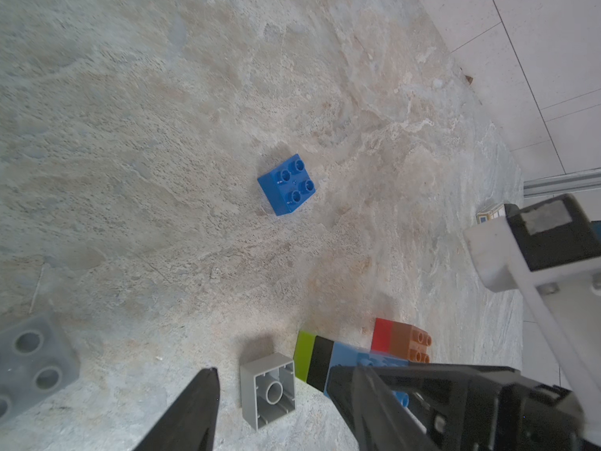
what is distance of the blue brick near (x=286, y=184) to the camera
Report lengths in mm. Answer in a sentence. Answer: Along the camera's viewing axis, the blue brick near (x=286, y=184) is 189 millimeters out.
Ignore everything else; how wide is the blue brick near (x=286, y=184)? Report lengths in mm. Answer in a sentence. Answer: The breadth of the blue brick near (x=286, y=184) is about 35 millimeters.
